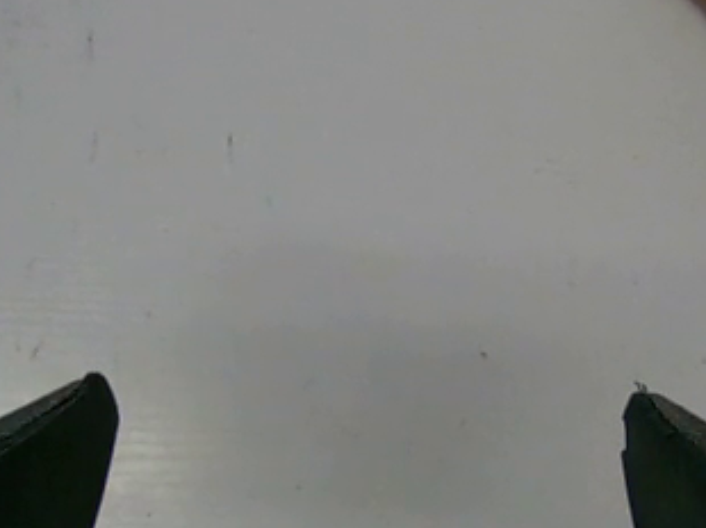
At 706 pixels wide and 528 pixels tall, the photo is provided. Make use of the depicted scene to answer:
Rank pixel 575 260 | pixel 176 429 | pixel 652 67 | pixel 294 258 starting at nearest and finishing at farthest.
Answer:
pixel 176 429 → pixel 294 258 → pixel 575 260 → pixel 652 67

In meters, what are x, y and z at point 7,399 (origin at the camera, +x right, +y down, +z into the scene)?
(-0.147, 0.058, 0.387)

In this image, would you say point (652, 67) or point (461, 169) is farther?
point (652, 67)

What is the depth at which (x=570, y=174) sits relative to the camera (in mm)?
480

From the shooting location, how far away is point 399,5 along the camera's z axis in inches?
19.59

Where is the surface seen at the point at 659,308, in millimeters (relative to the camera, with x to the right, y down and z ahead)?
(162, 24, 462)

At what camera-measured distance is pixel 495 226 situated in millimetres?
461

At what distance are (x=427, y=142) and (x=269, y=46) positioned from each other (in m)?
0.096

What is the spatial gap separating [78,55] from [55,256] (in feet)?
0.347

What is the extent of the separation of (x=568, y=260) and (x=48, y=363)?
25.8 centimetres

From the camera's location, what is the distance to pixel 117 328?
40.6 centimetres

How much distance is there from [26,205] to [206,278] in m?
0.088

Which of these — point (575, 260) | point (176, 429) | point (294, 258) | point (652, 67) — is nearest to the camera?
point (176, 429)

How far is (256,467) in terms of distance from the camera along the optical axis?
0.396 metres

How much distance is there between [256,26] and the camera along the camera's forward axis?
475mm

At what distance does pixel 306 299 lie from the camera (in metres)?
0.427

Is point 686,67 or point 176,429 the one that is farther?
point 686,67

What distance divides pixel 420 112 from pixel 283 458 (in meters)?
0.196

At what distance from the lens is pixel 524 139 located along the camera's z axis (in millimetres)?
482

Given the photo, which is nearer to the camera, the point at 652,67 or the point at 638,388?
the point at 638,388

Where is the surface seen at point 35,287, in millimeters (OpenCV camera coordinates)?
(-142, 11, 406)

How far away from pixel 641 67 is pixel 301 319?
0.255m

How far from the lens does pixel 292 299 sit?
0.426m
